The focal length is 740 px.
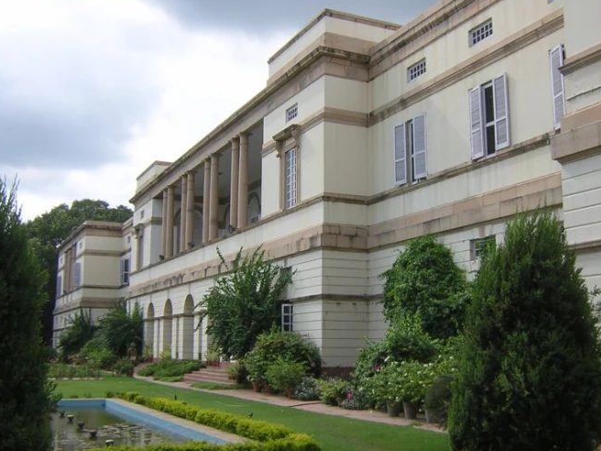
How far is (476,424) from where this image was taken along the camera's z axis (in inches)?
275

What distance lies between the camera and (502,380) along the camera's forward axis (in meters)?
6.89

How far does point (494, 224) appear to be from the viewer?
1640 cm

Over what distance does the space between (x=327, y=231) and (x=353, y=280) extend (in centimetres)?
161

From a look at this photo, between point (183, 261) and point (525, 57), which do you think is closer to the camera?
point (525, 57)

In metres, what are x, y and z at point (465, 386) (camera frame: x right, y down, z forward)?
(1.61, 1.57, 7.18)

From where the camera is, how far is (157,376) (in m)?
28.9

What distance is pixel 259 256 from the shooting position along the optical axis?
24085 millimetres

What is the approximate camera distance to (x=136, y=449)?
30.5 ft

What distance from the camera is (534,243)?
738 centimetres

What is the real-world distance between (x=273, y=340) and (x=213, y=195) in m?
11.1

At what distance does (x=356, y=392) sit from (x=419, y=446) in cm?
596

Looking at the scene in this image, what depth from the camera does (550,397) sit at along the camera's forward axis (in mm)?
6805

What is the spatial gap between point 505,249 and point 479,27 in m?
11.6

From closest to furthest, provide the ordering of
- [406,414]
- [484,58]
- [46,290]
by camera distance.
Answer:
[46,290], [406,414], [484,58]

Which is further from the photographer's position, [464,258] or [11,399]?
[464,258]

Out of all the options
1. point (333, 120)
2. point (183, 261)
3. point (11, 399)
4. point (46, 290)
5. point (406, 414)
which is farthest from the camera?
point (183, 261)

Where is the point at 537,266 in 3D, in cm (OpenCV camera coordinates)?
(235, 41, 729)

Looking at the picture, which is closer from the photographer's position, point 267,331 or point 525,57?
point 525,57

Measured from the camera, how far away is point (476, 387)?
7.09 metres

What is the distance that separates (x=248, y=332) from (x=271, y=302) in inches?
45.7

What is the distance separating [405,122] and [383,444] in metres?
11.0

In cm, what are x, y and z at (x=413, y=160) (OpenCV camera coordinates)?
(301, -172, 1956)
